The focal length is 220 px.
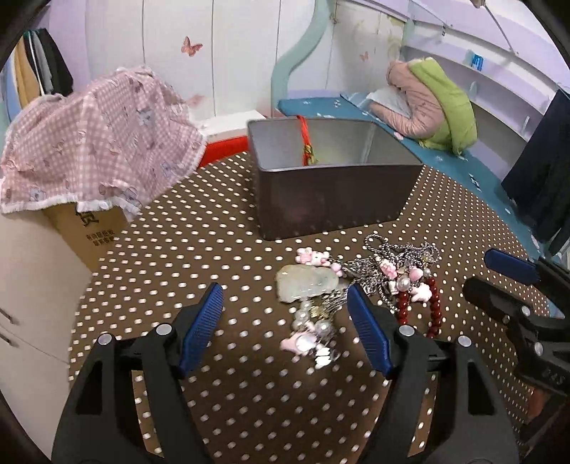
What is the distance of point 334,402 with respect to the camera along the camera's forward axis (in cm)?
10.0

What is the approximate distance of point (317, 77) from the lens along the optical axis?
4.064ft

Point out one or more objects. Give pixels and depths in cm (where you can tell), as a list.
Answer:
- metal box (331, 200): 16.1 cm
- red cord (307, 147)

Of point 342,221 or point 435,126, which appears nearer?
point 342,221

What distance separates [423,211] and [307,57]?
4.634 feet

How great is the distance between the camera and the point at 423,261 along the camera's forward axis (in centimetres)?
15.8

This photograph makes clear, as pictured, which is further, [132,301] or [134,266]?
[134,266]

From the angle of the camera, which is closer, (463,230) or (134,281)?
(134,281)

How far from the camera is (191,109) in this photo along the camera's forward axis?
110.2 centimetres

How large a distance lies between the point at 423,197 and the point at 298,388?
249mm

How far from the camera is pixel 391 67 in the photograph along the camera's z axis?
979mm

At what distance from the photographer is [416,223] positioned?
202 millimetres

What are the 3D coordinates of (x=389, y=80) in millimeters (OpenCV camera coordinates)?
(685, -971, 1062)

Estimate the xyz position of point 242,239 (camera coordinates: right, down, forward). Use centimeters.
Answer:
(-3.6, 0.8, 18.1)

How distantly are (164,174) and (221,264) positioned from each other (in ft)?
3.015

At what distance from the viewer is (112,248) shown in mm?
164

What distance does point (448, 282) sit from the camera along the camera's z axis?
0.508ft

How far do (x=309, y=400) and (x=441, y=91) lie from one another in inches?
55.95
